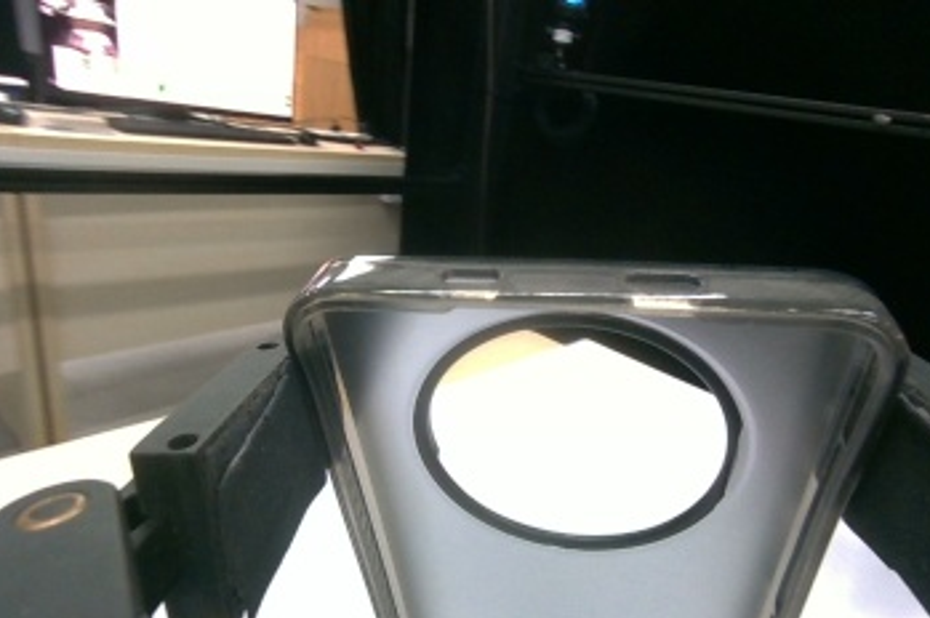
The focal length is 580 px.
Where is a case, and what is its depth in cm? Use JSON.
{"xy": [782, 339], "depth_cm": 6.9}
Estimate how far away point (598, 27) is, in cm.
144.9
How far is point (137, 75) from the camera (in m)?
1.495
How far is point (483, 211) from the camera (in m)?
1.575
